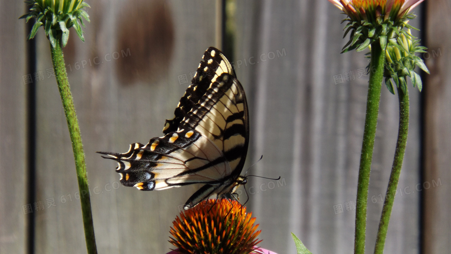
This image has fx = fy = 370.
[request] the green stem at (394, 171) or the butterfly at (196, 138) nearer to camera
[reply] the green stem
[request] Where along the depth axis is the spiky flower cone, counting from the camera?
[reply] about 13.7 cm
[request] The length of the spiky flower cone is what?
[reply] about 3.4 cm
